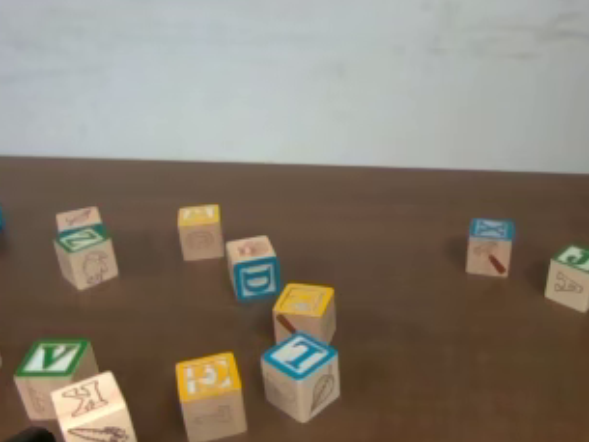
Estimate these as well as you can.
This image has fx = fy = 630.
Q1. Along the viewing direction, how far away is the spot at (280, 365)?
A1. about 13.0 inches

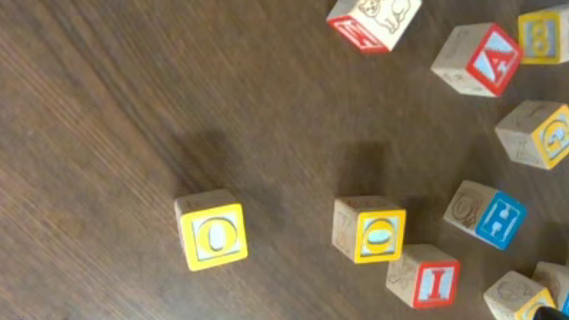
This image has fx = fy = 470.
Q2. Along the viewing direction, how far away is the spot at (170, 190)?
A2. about 9.7 inches

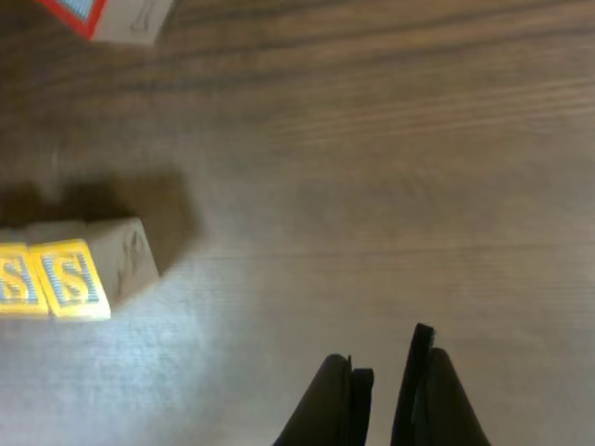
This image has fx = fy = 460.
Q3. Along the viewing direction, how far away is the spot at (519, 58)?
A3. about 5.4 inches

